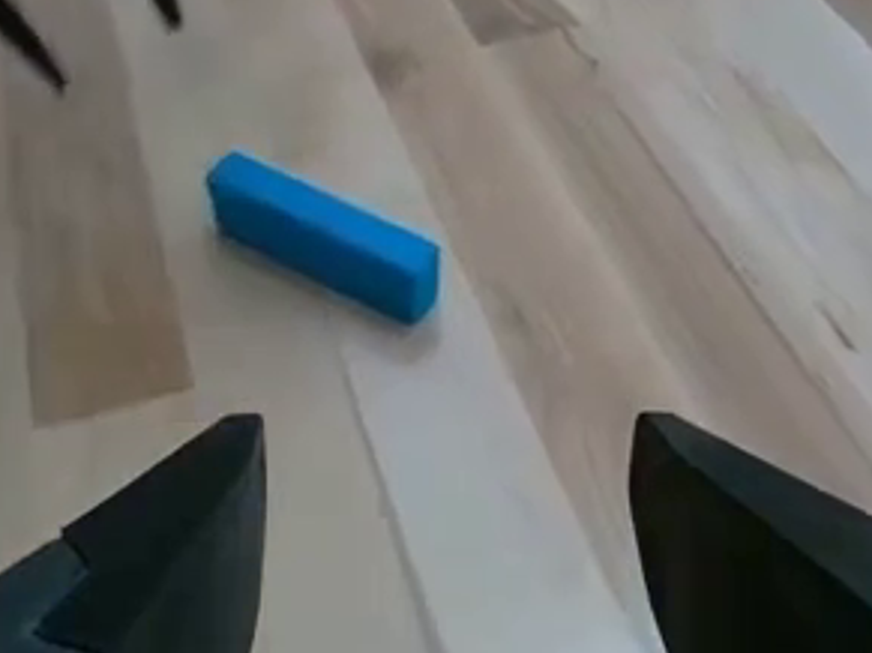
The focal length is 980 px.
**What is the longest dimension of the blue block seen at (x=310, y=229), in cm?**
Approx. 7.8cm

**Planning a pinch grasp: is the blue block seen at (x=310, y=229) narrower than the 4cm finger gap? Return a boolean.**
True

**Guess how far the blue block seen at (x=310, y=229) is from the lens. (Unit: cm)**
Approx. 28.7cm

